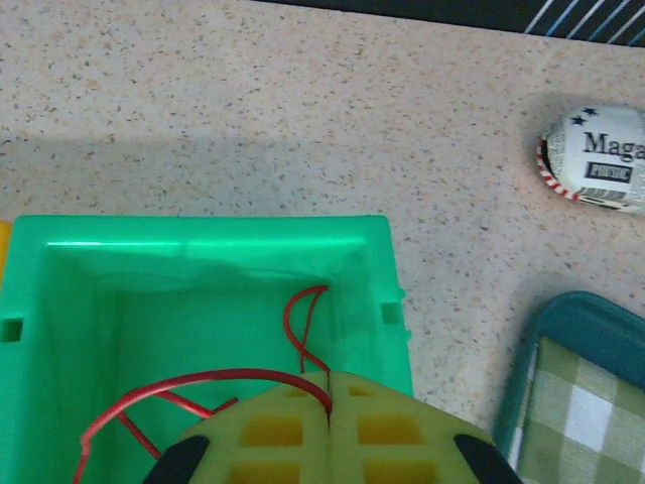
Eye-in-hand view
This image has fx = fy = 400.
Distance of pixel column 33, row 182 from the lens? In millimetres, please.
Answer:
Maybe 202mm.
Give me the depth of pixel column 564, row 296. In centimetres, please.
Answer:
About 21.4cm from the camera.
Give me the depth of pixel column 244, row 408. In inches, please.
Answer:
Estimated at 2.9in.
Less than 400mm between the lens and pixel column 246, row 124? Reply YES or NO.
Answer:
YES.
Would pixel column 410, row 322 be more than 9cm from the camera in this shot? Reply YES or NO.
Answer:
YES.
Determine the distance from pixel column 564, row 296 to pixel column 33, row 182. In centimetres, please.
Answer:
approx 28.9cm
